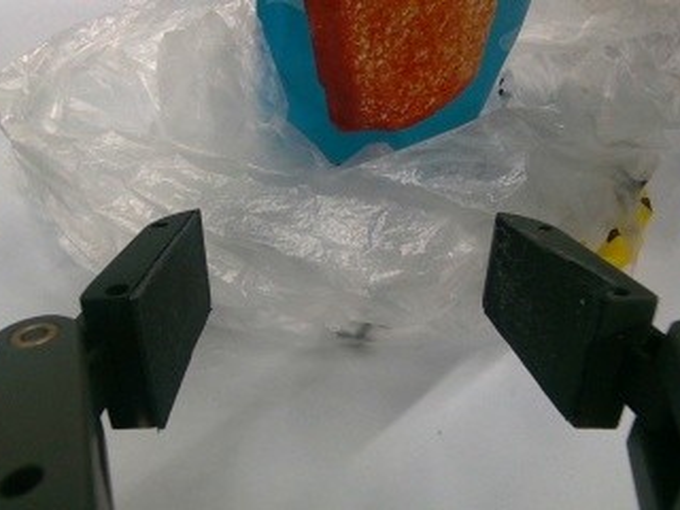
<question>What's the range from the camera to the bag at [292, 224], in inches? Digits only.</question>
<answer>6.6</answer>
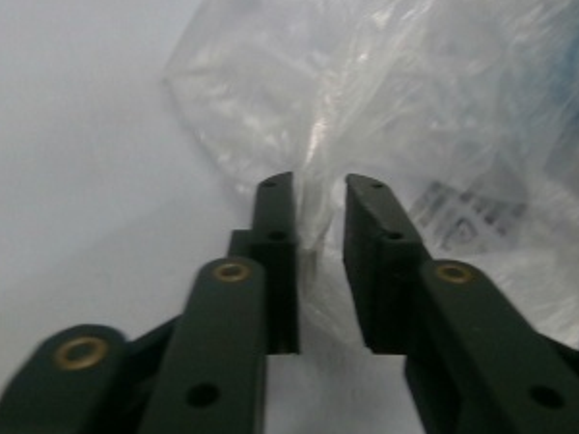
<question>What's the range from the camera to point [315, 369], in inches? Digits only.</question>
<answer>4.3</answer>
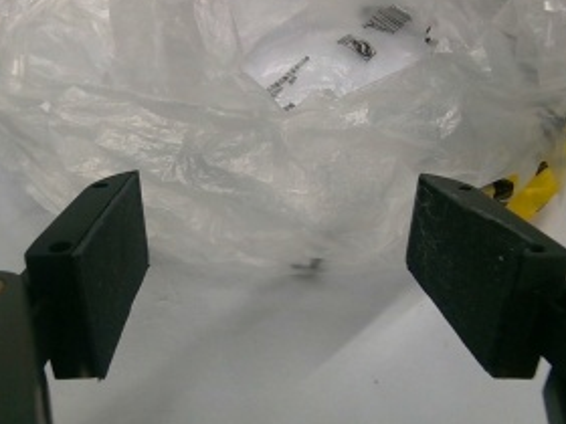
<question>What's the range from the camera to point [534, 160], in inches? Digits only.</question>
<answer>7.3</answer>
